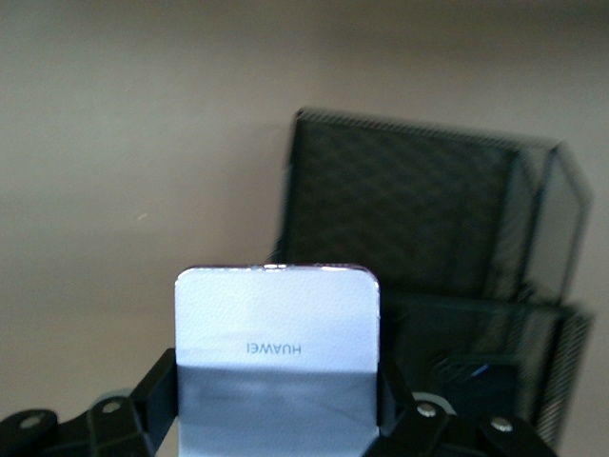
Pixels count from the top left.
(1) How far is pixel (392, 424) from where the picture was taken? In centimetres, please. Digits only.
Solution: 11.8
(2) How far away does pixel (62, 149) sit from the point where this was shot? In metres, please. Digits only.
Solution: 0.396
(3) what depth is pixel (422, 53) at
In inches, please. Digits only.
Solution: 15.2
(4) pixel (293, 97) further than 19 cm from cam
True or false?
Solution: True
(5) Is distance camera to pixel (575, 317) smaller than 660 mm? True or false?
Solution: True
